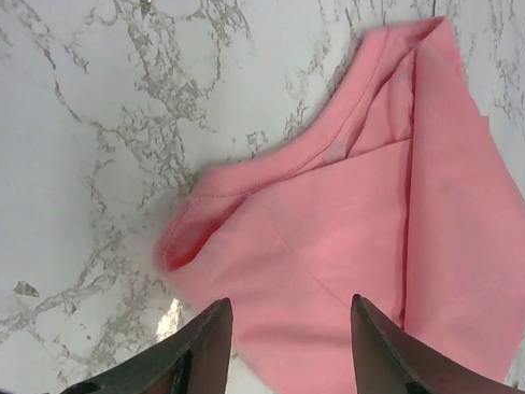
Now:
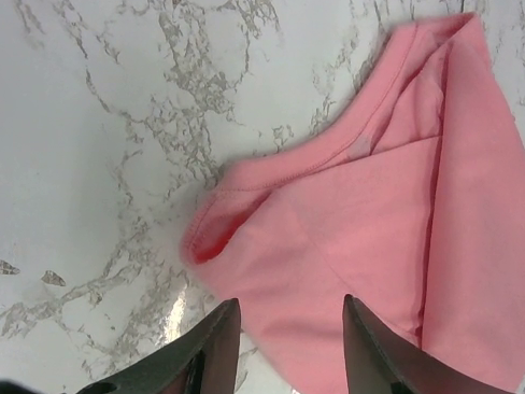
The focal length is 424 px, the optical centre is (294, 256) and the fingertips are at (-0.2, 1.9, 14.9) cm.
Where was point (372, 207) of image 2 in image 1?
[349, 210]
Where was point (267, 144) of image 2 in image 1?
[241, 150]
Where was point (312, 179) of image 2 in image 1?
[287, 183]
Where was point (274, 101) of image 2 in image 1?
[247, 108]
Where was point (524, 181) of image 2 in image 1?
[500, 180]
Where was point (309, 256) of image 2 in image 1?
[286, 261]
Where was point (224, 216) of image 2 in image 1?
[198, 223]
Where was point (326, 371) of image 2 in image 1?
[309, 376]
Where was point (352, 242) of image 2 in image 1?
[329, 246]
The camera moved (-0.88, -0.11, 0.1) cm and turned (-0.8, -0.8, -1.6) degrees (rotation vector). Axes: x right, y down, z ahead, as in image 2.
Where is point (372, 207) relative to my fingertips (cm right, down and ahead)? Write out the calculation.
In image 1: (349, 210)
Lens distortion: small
Corrected for the turn = (349, 210) rotated by (0.8, 0.8, 1.6) degrees = (356, 206)
Shift in x = 356 - 372 = -16 px
Pixels from centre = 356 - 294 = 62 px
Depth = (focal length · move right - pixels from centre · move ahead) / shift = (424 · (-0.88) - 62 · 0.1) / (-16) = (-373.12 - 6.2) / (-16) = -379.32 / (-16) = 23.7 cm
Right of the camera = (x - centre x) · depth / focal length = (372 - 294) · 23.7 / 424 = 4.4 cm
Down from the camera = (y - centre y) · depth / focal length = (207 - 256) · 23.7 / 424 = -2.7 cm
From the fingertips = (right, down, depth) - fingertips = (4.4, -2.7, 23.7) - (-0.2, 1.9, 14.9) = (4.6, -4.6, 8.8) cm
Between the fingers? no
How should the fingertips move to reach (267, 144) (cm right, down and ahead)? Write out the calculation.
In image 1: (241, 150)
Lens distortion: small
Corrected for the turn = (241, 150) rotated by (0.8, 0.8, 1.6) degrees = (250, 143)
Shift in x = 250 - 267 = -17 px
Pixels from centre = 250 - 294 = -44 px
Depth = (focal length · move right - pixels from centre · move ahead) / shift = (424 · (-0.88) - (-44) · 0.1) / (-17) = (-373.12 - (-4.4)) / (-17) = -368.72 / (-17) = 21.7 cm
Right of the camera = (x - centre x) · depth / focal length = (267 - 294) · 21.7 / 424 = -1.4 cm
Down from the camera = (y - centre y) · depth / focal length = (144 - 256) · 21.7 / 424 = -5.7 cm
From the fingertips = (right, down, depth) - fingertips = (-1.4, -5.7, 21.7) - (-0.2, 1.9, 14.9) = (-1.2, -7.6, 6.8) cm
Between the fingers? no
